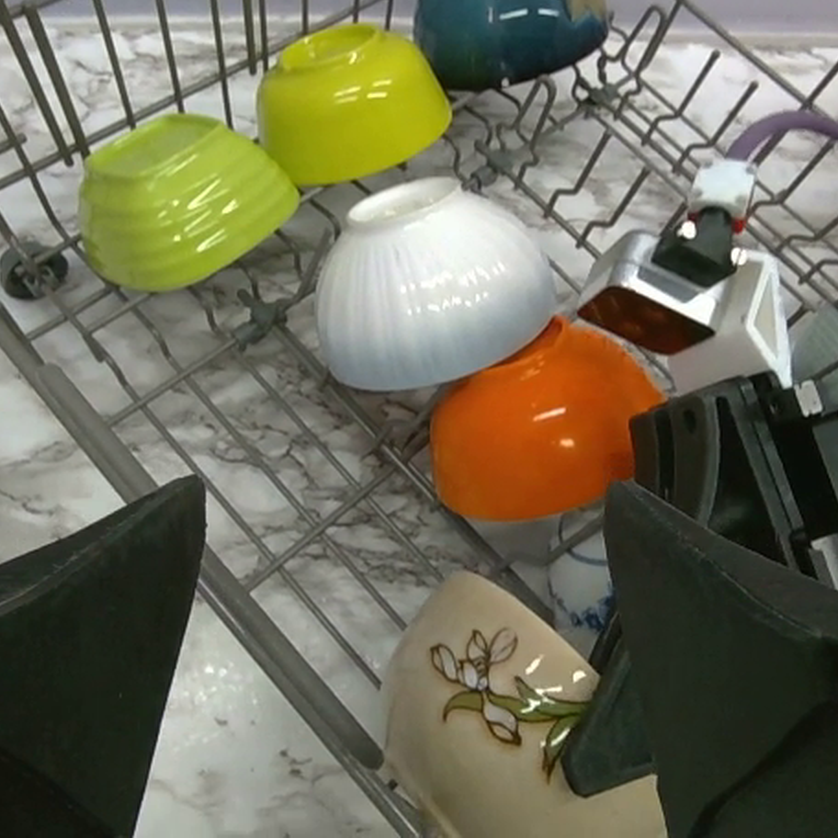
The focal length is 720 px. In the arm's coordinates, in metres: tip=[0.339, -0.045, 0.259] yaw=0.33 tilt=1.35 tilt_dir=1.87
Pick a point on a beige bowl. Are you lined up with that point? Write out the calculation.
Beige bowl: pixel (489, 691)
Spot straight below the gripper: (343, 662)
Gap right in the picture ~ 0.039 m
Gap up in the picture ~ -0.029 m
Picture right, in the arm's axes = (cos(yaw), sin(yaw)) = (cos(0.33), sin(0.33)) = (0.946, 0.324)
Picture up, in the arm's axes = (-sin(yaw), cos(yaw)) = (-0.324, 0.946)
Move = gap right * picture right + gap up * picture up = 0.039 * (0.946, 0.324) + (-0.029) * (-0.324, 0.946) = (0.046, -0.015) m
Goal = tip + move = (0.339, -0.045) + (0.046, -0.015) = (0.385, -0.060) m
Length of the move = sqrt(0.046**2 + (-0.015)**2) = 0.048 m
Lined up (within 0.02 m)? 0.048 >= 0.02, so no
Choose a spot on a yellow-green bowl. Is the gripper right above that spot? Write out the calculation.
Yellow-green bowl: pixel (353, 101)
Spot straight below the gripper: (343, 662)
Gap right in the picture ~ -0.017 m
Gap up in the picture ~ 0.254 m
Picture right, in the arm's axes = (cos(yaw), sin(yaw)) = (cos(0.33), sin(0.33)) = (0.946, 0.324)
Picture up, in the arm's axes = (-sin(yaw), cos(yaw)) = (-0.324, 0.946)
Move = gap right * picture right + gap up * picture up = -0.017 * (0.946, 0.324) + 0.254 * (-0.324, 0.946) = (-0.098, 0.235) m
Goal = tip + move = (0.339, -0.045) + (-0.098, 0.235) = (0.241, 0.190) m
Length of the move = sqrt((-0.098)**2 + 0.235**2) = 0.255 m
Lined up (within 0.02 m)? 0.255 >= 0.02, so no
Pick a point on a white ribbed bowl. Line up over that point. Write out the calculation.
White ribbed bowl: pixel (436, 287)
Spot straight below the gripper: (343, 662)
Gap right in the picture ~ 0.024 m
Gap up in the picture ~ 0.130 m
Picture right, in the arm's axes = (cos(yaw), sin(yaw)) = (cos(0.33), sin(0.33)) = (0.946, 0.324)
Picture up, in the arm's axes = (-sin(yaw), cos(yaw)) = (-0.324, 0.946)
Move = gap right * picture right + gap up * picture up = 0.024 * (0.946, 0.324) + 0.130 * (-0.324, 0.946) = (-0.019, 0.131) m
Goal = tip + move = (0.339, -0.045) + (-0.019, 0.131) = (0.320, 0.086) m
Length of the move = sqrt((-0.019)**2 + 0.131**2) = 0.132 m
Lined up to begin with (within 0.02 m)? 0.132 >= 0.02, so no
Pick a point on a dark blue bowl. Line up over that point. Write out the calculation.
Dark blue bowl: pixel (500, 21)
Spot straight below the gripper: (343, 662)
Gap right in the picture ~ 0.061 m
Gap up in the picture ~ 0.325 m
Picture right, in the arm's axes = (cos(yaw), sin(yaw)) = (cos(0.33), sin(0.33)) = (0.946, 0.324)
Picture up, in the arm's axes = (-sin(yaw), cos(yaw)) = (-0.324, 0.946)
Move = gap right * picture right + gap up * picture up = 0.061 * (0.946, 0.324) + 0.325 * (-0.324, 0.946) = (-0.048, 0.327) m
Goal = tip + move = (0.339, -0.045) + (-0.048, 0.327) = (0.291, 0.282) m
Length of the move = sqrt((-0.048)**2 + 0.327**2) = 0.331 m
Lined up to begin with (within 0.02 m)? 0.331 >= 0.02, so no
